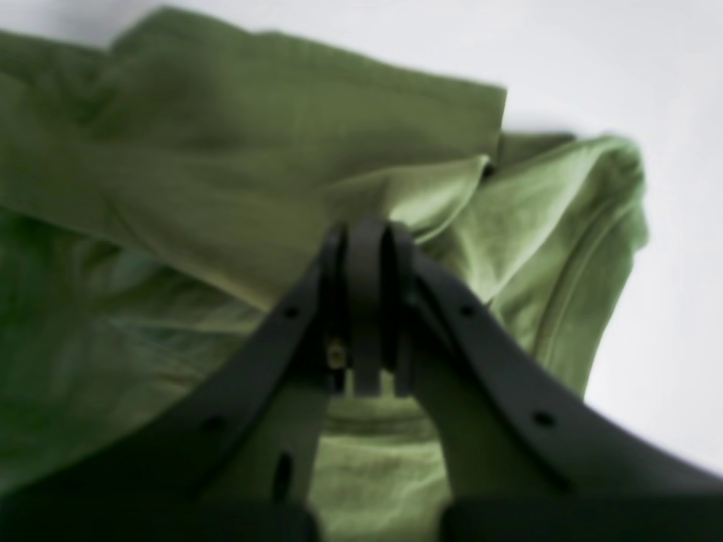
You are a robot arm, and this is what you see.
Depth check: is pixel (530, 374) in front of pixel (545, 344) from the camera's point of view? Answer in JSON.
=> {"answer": true}
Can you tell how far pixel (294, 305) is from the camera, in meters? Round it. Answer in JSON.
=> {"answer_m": 0.09}
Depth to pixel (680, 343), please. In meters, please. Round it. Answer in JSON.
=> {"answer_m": 0.23}
